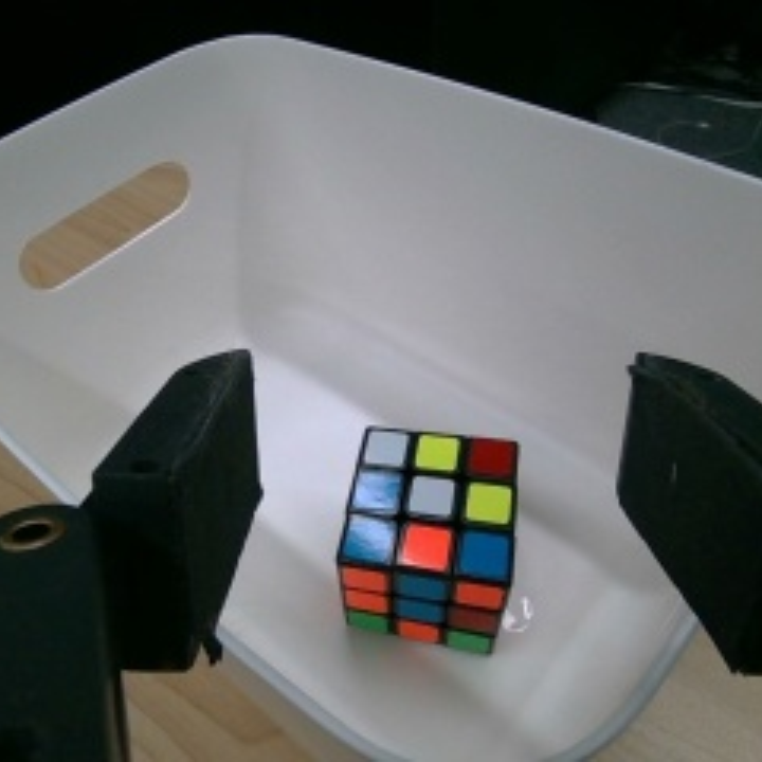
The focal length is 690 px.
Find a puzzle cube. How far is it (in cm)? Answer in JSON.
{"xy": [427, 528], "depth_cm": 22.3}
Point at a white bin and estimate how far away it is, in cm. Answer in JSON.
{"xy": [442, 246], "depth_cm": 29.1}
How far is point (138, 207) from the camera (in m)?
0.465
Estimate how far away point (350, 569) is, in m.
0.221
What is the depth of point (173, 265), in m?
0.318
